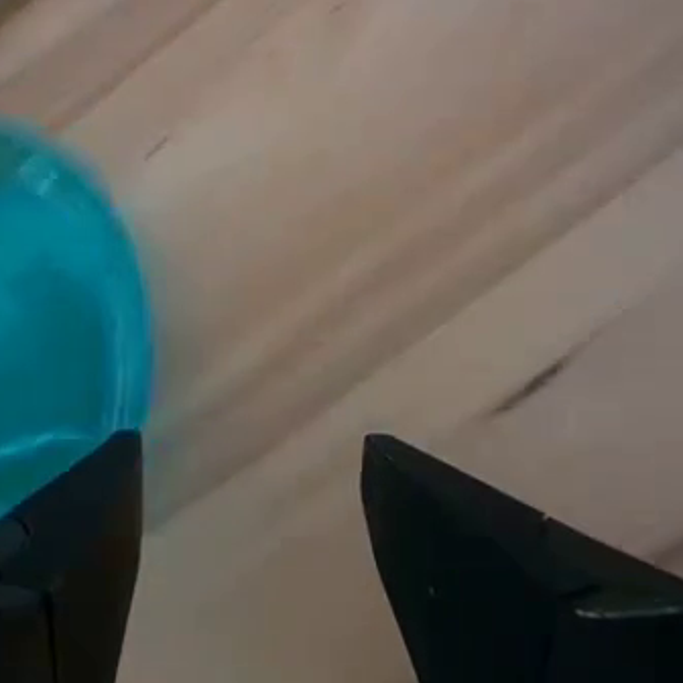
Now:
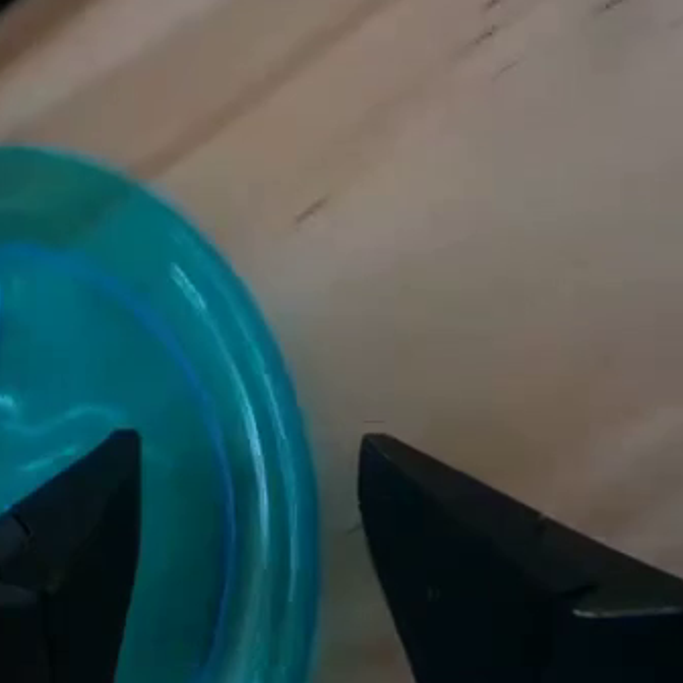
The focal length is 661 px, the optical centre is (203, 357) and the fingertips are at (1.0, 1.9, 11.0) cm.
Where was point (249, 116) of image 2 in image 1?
[117, 92]
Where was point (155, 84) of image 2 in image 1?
[53, 72]
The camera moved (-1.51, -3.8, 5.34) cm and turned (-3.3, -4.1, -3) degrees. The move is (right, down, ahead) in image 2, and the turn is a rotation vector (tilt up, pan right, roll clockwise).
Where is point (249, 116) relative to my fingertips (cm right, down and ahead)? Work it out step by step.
Match in image 1: (117, 92)
Lens distortion: small
Without the rotation = (117, 92) rotated by (3.3, 4.1, 3) degrees = (178, 45)
Disparity in x = 178 - 249 = -71 px
Pixels from centre = 178 - 203 = -25 px
Depth = (focal length * move right - pixels from centre * move ahead) / disparity = (661 * (-1.51) - (-25) * 5.34) / (-71) = (-998.11 - (-133.5)) / (-71) = -864.61 / (-71) = 12.2 cm
Right of the camera = (x - centre x) * depth / focal length = (249 - 203) * 12.2 / 661 = 0.8 cm
Down from the camera = (y - centre y) * depth / focal length = (116 - 357) * 12.2 / 661 = -4.4 cm
Offset = (right, down, depth) - fingertips = (0.8, -4.4, 12.2) - (1.0, 1.9, 11.0) = (-0.2, -6.3, 1.2) cm
Between the fingers? no
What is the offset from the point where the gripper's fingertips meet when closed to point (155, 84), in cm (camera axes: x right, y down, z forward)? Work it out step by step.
Match in image 1: (53, 72)
Lens distortion: small
Without the rotation = (53, 72) rotated by (3.3, 4.1, 3) degrees = (115, 23)
Disparity in y = 23 - 84 = -61 px
Pixels from centre = 23 - 357 = -334 px
Depth = (focal length * move down - pixels from centre * move ahead) / disparity = (661 * (-3.8) - (-334) * 5.34) / (-61) = (-2511.8 - (-1783.56)) / (-61) = -728.24 / (-61) = 11.9 cm
Right of the camera = (x - centre x) * depth / focal length = (155 - 203) * 11.9 / 661 = -0.9 cm
Down from the camera = (y - centre y) * depth / focal length = (84 - 357) * 11.9 / 661 = -4.9 cm
Offset = (right, down, depth) - fingertips = (-0.9, -4.9, 11.9) - (1.0, 1.9, 11.0) = (-1.9, -6.8, 0.9) cm
Between the fingers? no
